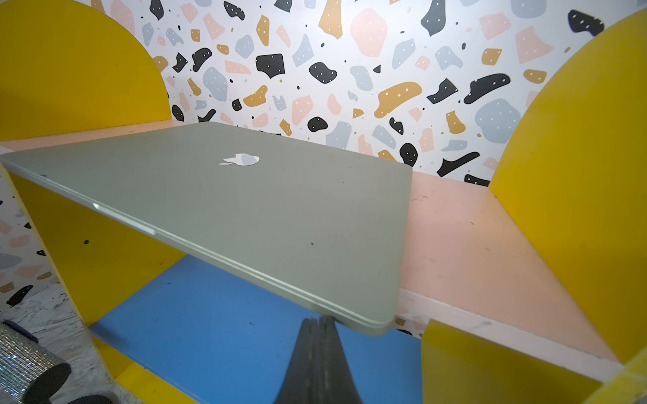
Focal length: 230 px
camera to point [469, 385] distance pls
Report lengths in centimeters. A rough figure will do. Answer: 20 centimeters
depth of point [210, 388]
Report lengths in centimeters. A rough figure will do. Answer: 30 centimeters
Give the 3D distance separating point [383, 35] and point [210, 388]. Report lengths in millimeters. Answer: 509 millimeters
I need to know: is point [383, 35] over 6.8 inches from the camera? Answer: Yep
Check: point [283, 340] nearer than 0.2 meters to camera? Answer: Nope
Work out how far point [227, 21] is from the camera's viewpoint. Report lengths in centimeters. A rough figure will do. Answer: 41 centimeters
